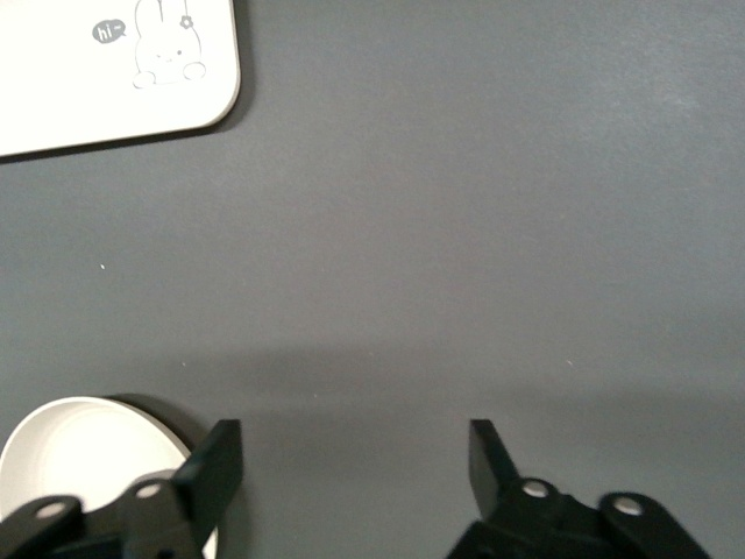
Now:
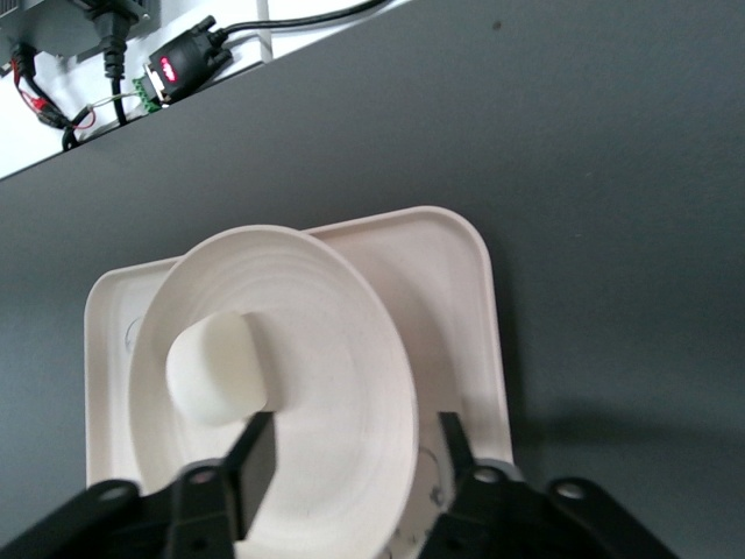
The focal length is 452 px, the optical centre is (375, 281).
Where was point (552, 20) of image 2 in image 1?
out of view
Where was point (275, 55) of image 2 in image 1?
out of view
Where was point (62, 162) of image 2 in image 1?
out of view
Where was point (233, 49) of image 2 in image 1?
out of view
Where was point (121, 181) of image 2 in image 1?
out of view
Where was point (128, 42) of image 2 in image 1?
out of view
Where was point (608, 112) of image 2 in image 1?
out of view
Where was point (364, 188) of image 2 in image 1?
out of view
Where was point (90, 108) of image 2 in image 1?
out of view
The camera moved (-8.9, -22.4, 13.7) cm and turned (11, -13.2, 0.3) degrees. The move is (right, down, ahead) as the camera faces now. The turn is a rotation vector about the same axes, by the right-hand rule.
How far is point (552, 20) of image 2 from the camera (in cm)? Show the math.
Match in image 1: out of view, so can't triangulate
Estimated depth ≈ 22.1 cm
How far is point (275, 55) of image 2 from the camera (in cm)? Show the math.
Match in image 1: out of view, so can't triangulate
Estimated depth ≈ 30.4 cm
